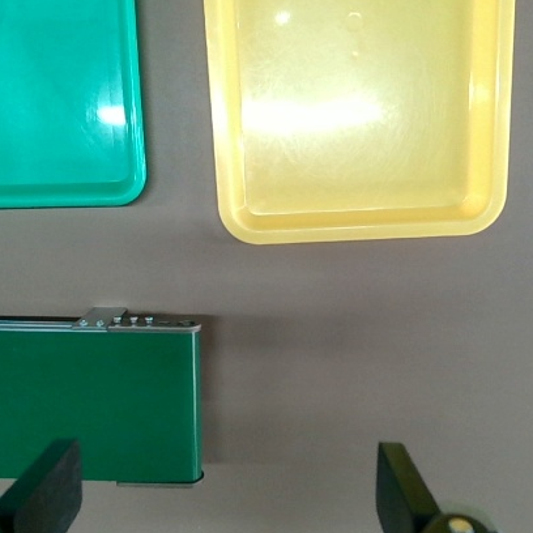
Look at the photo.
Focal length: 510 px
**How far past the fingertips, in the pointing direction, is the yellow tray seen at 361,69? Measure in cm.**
approx. 32.5 cm

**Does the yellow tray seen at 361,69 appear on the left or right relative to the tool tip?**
right

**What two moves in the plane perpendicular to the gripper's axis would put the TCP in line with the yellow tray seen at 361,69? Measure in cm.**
right 10.0 cm and up 20.9 cm

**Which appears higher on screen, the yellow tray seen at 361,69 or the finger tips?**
the yellow tray seen at 361,69

